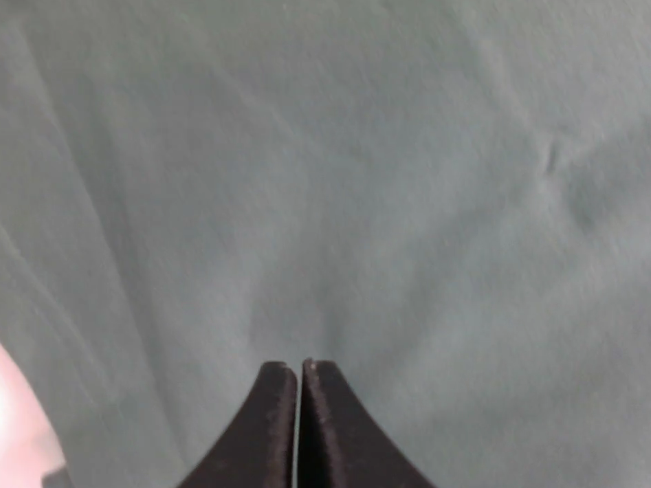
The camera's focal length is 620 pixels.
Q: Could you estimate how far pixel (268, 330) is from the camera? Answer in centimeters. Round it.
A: 17
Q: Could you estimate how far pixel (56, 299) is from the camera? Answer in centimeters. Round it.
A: 17
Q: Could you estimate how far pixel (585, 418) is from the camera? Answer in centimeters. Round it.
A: 18
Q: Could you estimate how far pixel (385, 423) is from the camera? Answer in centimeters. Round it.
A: 18
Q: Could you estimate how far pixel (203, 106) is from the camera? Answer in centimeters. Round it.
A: 16
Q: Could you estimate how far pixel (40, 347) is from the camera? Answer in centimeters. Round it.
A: 18
